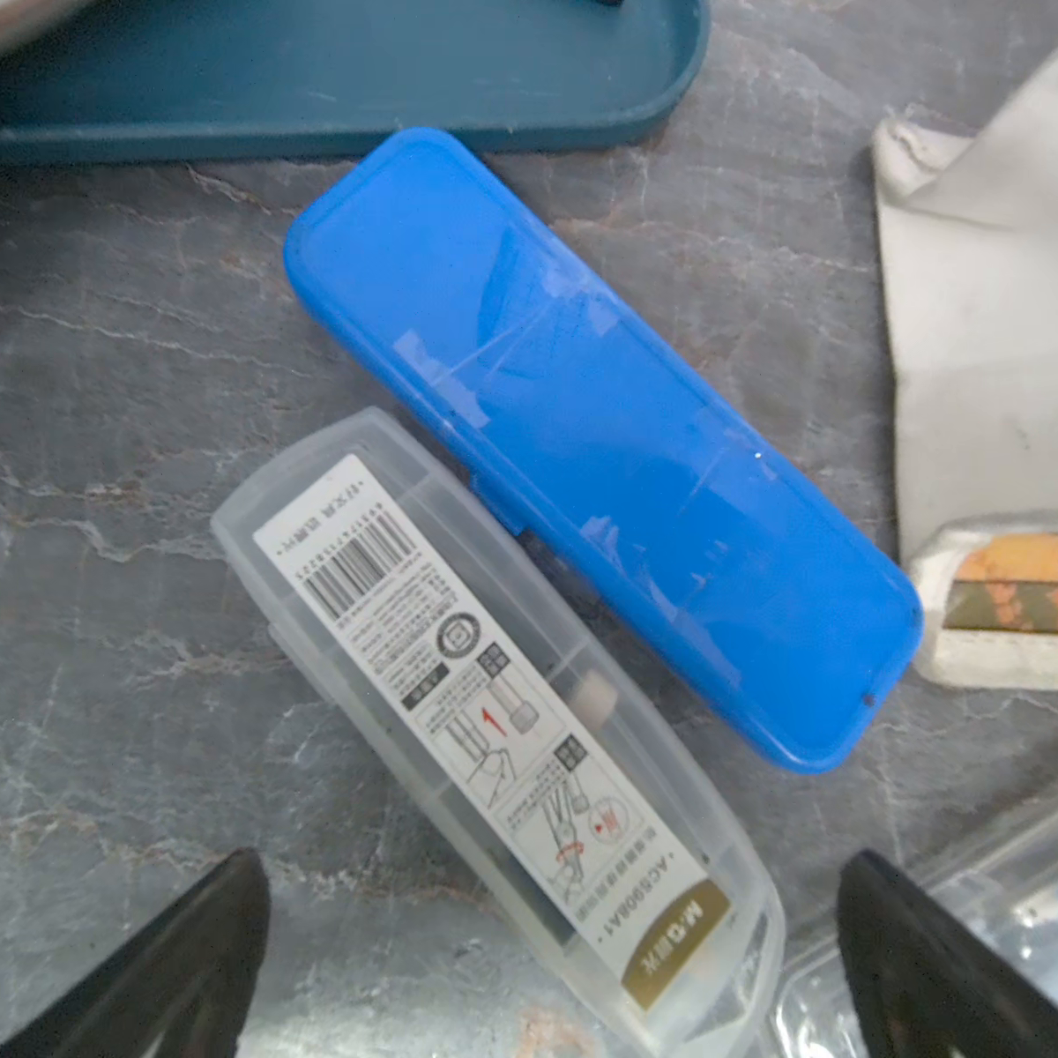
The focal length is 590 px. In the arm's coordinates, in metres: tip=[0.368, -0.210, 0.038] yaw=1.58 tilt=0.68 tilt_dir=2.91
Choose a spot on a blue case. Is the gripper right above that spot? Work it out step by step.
Blue case: pixel (594, 450)
Going straight down, the gripper lands at: (541, 840)
Gap right in the image ≈ 0.013 m
Gap up in the image ≈ 0.073 m
Image right, in the arm's axes = (cos(yaw), sin(yaw)) = (cos(1.58), sin(1.58)) = (-0.009, 1.000)
Image up, in the arm's axes = (-sin(yaw), cos(yaw)) = (-1.000, -0.009)
Move = gap right * image right + gap up * image up = 0.013 * (-0.009, 1.000) + 0.073 * (-1.000, -0.009) = (-0.073, 0.012) m
New position = tip + move = (0.368, -0.210) + (-0.073, 0.012) = (0.295, -0.198) m
Length of the move = sqrt((-0.073)^2 + 0.012^2) = 0.074 m
Lined up (within 0.02 m)? 0.074 >= 0.02, so no
